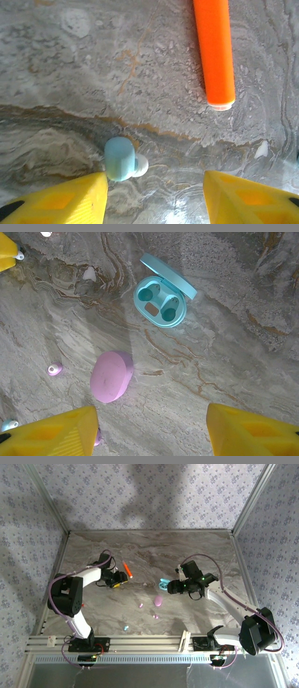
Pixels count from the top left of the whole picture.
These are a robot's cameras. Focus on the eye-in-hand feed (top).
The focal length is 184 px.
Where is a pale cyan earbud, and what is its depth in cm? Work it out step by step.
Position in the image: (120, 158)
Endpoints: (123, 137), (128, 177)
Size in the image = sqrt((128 - 123)**2 + (177 - 137)**2) = 40 px
Physical size ~ 1.9 cm
Distance from the camera = focal length * physical size / size in the image = 184 * 1.9 / 40 = 8.7 cm
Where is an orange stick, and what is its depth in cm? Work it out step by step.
Position in the image: (214, 52)
Endpoints: (200, 56), (232, 53)
Size in the image = sqrt((232 - 200)**2 + (56 - 53)**2) = 32 px
Physical size ~ 1.6 cm
Distance from the camera = focal length * physical size / size in the image = 184 * 1.6 / 32 = 9.2 cm
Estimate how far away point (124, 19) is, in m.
0.079
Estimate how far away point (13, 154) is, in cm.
7.3
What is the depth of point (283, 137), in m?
0.182
